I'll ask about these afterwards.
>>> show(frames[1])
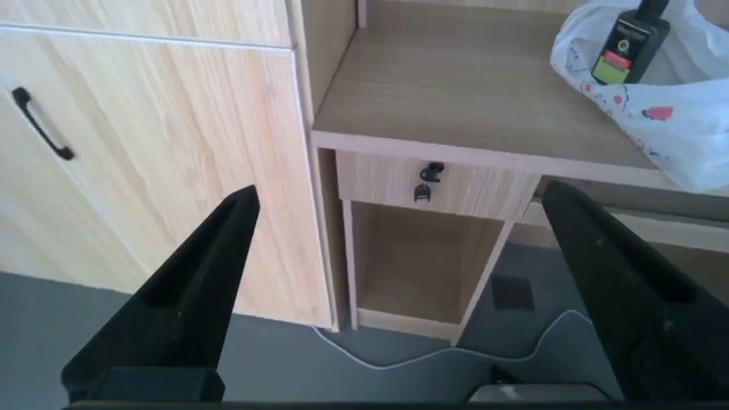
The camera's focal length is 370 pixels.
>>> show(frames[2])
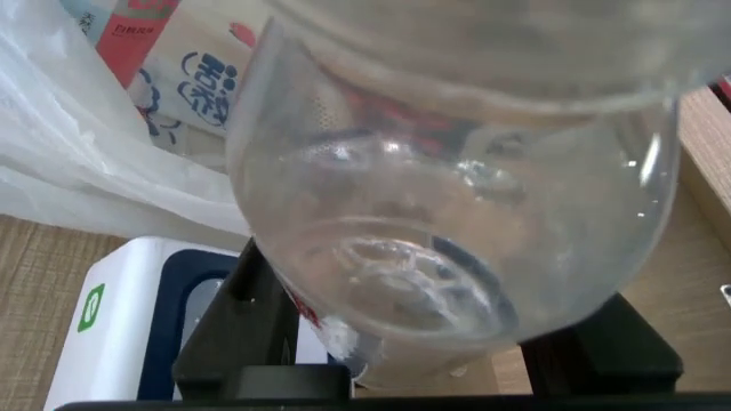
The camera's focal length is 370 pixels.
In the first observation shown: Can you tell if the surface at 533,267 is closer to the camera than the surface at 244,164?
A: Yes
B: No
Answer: B
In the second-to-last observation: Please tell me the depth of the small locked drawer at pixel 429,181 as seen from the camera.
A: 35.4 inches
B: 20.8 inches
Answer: B
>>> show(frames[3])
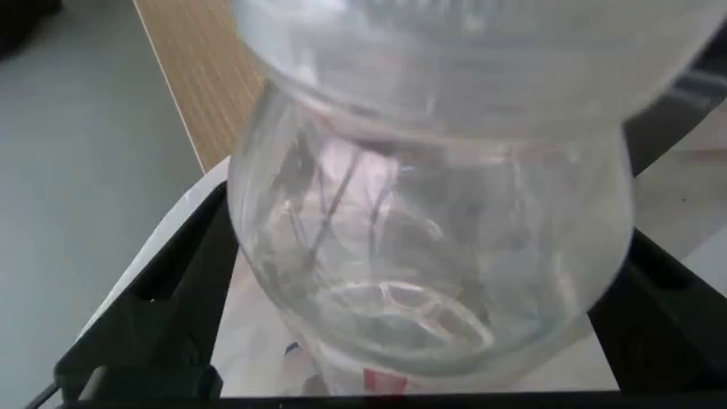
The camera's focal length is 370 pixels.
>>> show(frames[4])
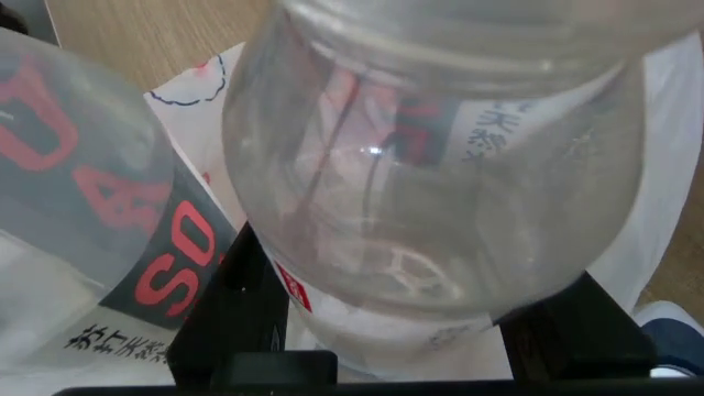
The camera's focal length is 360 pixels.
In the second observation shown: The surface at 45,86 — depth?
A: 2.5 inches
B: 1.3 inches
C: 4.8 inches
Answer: C
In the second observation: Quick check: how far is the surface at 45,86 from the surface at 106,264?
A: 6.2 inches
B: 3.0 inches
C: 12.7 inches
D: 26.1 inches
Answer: B
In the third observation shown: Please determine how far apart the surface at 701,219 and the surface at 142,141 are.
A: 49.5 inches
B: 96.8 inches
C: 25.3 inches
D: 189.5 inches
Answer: A
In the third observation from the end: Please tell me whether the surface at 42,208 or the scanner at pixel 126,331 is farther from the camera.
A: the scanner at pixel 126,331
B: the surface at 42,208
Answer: B
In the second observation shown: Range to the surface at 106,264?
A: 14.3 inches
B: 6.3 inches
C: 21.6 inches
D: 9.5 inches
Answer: B
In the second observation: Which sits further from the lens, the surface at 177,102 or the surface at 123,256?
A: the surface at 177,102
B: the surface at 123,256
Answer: A
